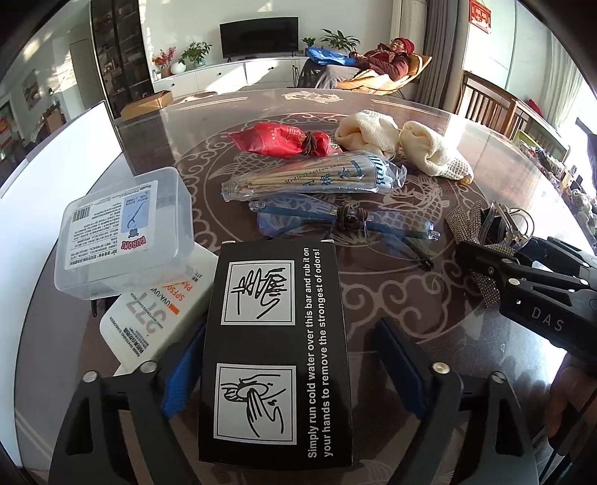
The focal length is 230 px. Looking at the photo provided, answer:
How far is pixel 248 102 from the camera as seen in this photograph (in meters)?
0.353

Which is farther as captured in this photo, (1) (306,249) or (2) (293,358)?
(1) (306,249)

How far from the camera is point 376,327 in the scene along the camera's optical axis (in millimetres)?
115

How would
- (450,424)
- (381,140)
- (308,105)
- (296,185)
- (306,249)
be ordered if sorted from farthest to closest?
(308,105), (381,140), (296,185), (306,249), (450,424)

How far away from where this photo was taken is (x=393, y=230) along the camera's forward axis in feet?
0.480

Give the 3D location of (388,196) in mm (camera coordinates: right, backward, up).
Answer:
(84, -187, 55)

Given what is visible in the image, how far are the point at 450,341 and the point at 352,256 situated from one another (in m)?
0.088

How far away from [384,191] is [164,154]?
26.4 cm

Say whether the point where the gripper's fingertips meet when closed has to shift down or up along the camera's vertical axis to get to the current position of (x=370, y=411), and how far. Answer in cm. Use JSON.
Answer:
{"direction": "down", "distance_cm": 4.3}

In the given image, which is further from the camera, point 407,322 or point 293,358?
point 407,322

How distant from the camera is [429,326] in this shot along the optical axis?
0.119 meters

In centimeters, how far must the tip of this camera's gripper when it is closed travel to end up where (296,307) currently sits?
4.1

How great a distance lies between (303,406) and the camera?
0.069 meters

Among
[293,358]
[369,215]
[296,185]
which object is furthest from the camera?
[296,185]

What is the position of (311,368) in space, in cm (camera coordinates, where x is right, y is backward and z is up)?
(0.7, -7.8, -4.0)

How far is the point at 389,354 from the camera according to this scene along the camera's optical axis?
93 millimetres

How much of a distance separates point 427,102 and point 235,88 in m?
2.113

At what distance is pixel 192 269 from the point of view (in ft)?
0.399

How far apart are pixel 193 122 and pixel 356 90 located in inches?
59.55

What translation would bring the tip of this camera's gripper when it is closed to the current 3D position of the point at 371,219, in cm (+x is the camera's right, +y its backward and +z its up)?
(5.0, -0.7, 5.9)

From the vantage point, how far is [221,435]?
61 mm

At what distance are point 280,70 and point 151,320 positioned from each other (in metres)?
2.701

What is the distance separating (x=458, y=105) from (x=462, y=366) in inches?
100.89

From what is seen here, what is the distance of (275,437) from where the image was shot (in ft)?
0.203

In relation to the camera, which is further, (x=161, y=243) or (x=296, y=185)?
(x=296, y=185)

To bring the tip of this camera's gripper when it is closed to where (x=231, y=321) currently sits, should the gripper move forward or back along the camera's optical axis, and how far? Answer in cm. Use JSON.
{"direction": "back", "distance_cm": 4.2}

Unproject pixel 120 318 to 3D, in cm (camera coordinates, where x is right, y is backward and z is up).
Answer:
(-10.0, -10.2, -3.5)
